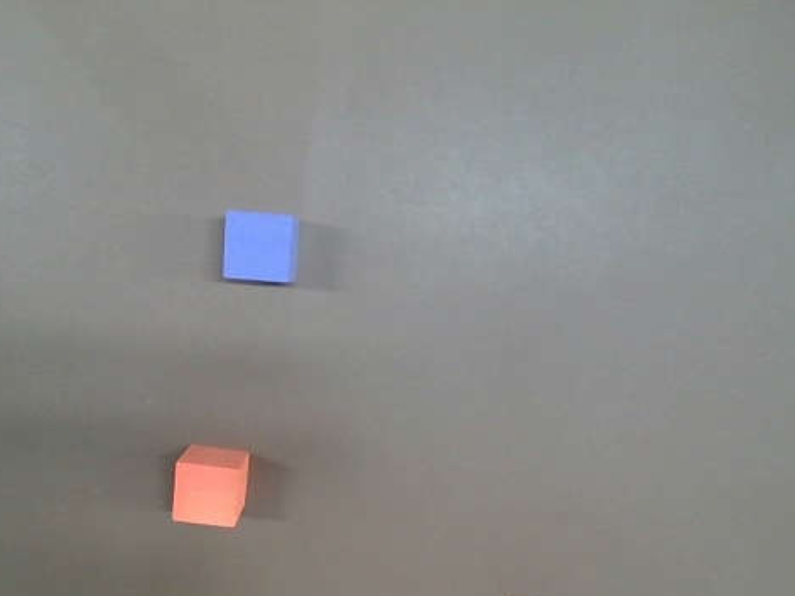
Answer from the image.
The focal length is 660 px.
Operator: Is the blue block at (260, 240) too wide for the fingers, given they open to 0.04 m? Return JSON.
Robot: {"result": true}
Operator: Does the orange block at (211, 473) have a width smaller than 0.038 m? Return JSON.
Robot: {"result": false}
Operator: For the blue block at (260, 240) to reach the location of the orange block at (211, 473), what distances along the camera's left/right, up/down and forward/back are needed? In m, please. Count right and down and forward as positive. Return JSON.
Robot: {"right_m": -0.054, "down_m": 0.215, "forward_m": 0.045}
